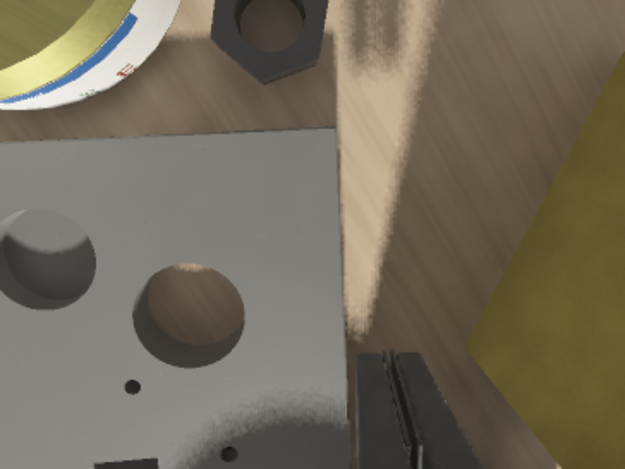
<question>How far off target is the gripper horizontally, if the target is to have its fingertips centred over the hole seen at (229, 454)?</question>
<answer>2 inches</answer>
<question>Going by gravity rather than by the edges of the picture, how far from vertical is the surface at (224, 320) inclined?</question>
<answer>90 deg</answer>
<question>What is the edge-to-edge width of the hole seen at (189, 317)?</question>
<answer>1 inch</answer>
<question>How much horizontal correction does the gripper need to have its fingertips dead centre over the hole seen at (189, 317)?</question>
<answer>2 inches</answer>
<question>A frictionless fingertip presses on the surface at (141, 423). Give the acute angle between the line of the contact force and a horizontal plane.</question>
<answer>90 deg</answer>
